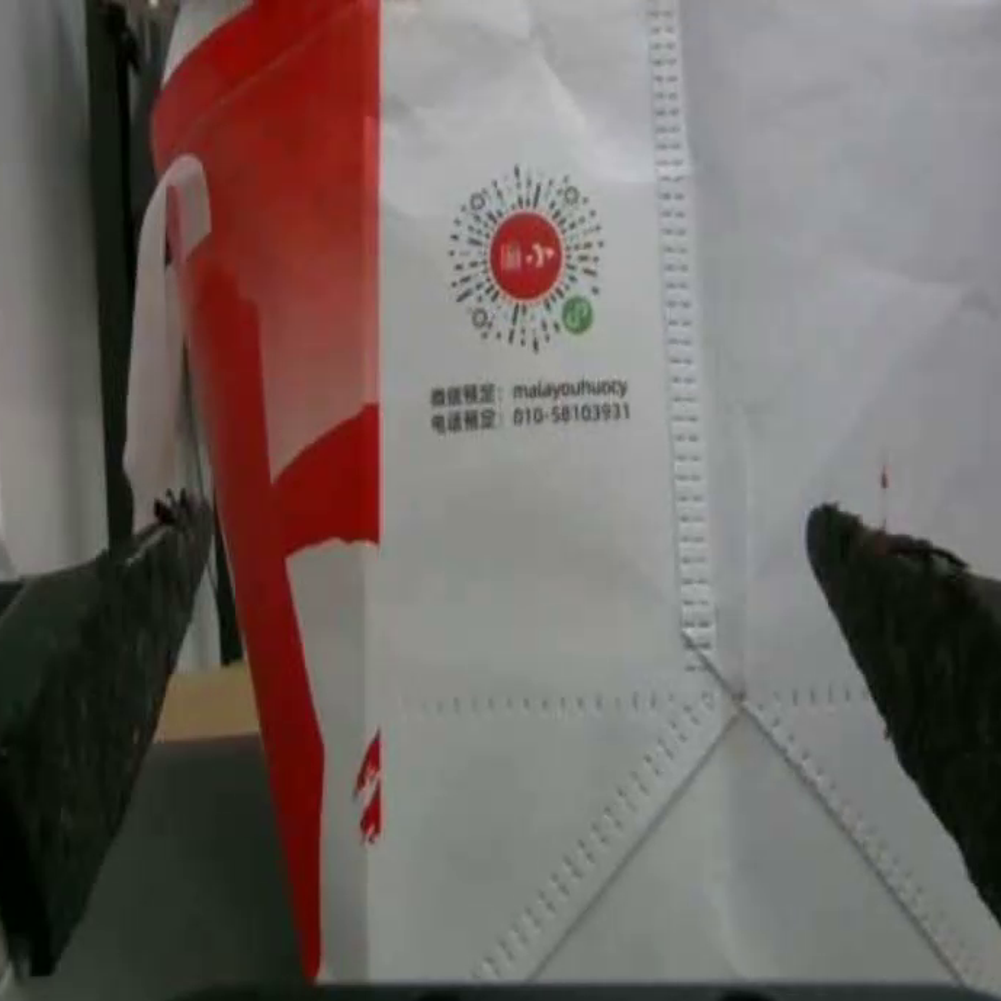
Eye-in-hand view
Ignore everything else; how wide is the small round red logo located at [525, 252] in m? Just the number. 0.022
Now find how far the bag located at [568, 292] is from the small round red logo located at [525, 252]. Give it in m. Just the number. 0.016
